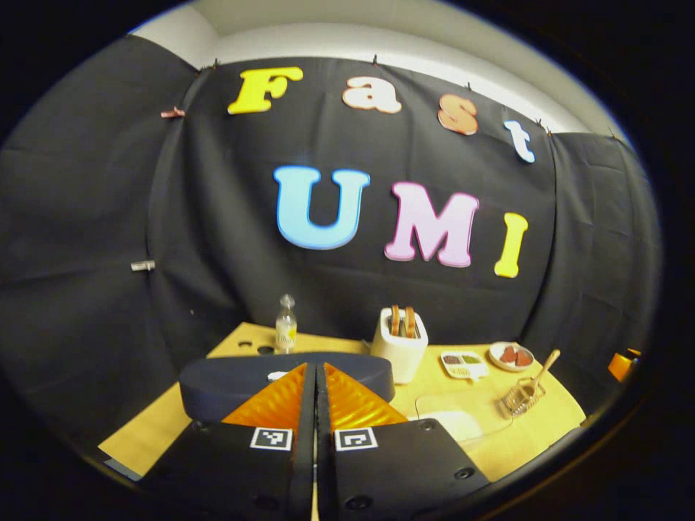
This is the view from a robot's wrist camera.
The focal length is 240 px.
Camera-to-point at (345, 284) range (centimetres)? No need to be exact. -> 79 centimeters
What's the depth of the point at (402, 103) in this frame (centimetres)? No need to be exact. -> 74 centimeters
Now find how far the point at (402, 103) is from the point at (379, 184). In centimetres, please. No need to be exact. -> 46 centimeters
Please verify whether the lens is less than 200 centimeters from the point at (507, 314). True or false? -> True
